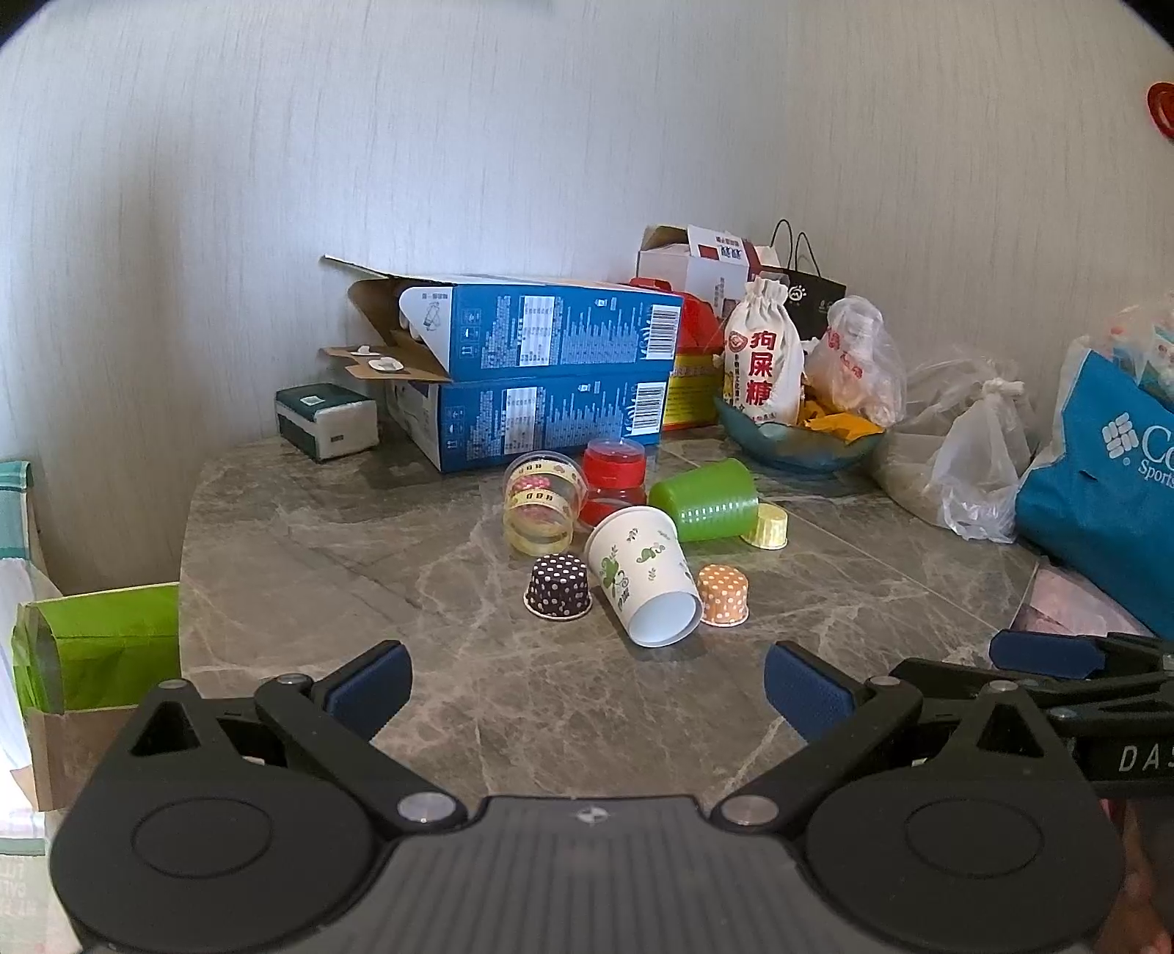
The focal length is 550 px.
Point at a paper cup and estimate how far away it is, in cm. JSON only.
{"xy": [644, 585], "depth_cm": 34.7}
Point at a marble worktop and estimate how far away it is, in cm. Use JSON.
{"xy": [366, 557], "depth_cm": 43.2}
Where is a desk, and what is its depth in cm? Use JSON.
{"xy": [330, 557], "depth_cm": 42.6}
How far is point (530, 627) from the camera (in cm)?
37.5
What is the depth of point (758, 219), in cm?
103.3
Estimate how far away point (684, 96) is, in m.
0.801
